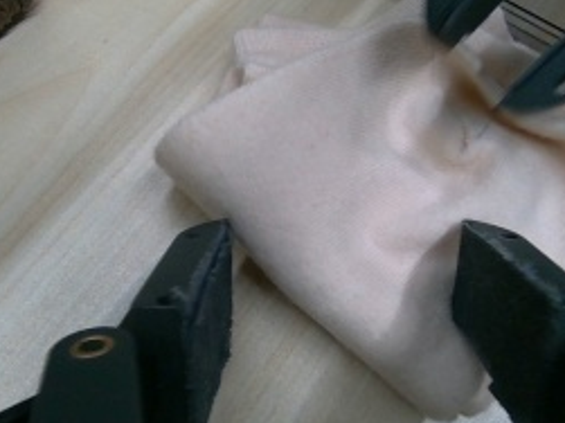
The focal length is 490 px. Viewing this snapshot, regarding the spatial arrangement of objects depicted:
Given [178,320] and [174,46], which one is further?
[174,46]

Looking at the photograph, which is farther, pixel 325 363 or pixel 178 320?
pixel 325 363

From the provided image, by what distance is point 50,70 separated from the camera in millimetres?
136

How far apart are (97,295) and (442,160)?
0.08 meters

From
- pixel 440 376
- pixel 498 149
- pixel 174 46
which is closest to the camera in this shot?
pixel 440 376

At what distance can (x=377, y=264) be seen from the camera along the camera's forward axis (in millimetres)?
92

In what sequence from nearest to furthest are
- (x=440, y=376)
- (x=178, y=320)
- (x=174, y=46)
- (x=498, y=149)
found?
1. (x=178, y=320)
2. (x=440, y=376)
3. (x=498, y=149)
4. (x=174, y=46)

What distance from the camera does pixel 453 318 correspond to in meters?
0.09

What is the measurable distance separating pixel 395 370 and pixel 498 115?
0.223 feet

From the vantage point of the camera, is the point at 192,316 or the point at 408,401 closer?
the point at 192,316

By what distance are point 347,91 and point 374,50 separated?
12mm

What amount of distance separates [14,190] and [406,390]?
10.1cm

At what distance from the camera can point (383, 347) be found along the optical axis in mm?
94

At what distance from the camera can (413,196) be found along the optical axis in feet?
0.32

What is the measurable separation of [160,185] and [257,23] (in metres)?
0.06

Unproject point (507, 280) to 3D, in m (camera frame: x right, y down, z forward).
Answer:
(0.035, 0.011, 0.074)

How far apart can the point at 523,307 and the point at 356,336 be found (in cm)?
3.7

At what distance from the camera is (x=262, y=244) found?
3.61 inches

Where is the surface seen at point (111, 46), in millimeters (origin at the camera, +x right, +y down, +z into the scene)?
(-48, -47, 141)

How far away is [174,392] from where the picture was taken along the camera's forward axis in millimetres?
65

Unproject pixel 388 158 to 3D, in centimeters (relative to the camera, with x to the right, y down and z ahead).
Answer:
(2.2, -1.1, 10.1)

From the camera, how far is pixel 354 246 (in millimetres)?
93

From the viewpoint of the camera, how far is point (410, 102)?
0.369 feet
